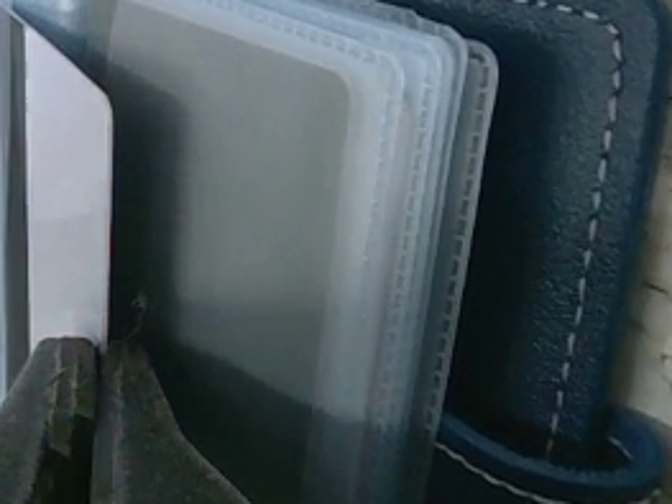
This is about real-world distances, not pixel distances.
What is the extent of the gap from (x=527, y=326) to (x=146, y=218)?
52mm

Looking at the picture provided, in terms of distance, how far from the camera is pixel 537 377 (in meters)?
0.117

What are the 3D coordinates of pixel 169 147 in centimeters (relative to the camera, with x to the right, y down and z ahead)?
(-2.1, -1.3, 13.6)

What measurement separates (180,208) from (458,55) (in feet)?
0.152

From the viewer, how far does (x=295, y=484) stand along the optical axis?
12.8 cm

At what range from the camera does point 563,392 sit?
115mm

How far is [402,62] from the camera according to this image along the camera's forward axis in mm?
106

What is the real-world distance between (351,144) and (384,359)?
0.073ft

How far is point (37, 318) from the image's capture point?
163 millimetres

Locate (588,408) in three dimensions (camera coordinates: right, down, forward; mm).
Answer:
(24, 15, 114)

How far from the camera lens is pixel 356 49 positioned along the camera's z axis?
110 mm

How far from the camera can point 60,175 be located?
15.0cm

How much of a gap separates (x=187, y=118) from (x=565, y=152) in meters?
0.046

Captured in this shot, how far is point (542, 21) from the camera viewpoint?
10.9 centimetres

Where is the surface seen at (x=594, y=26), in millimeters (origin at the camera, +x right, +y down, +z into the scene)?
(23, -21, 106)

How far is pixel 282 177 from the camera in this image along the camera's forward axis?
0.122 metres

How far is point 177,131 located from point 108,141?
0.036 ft
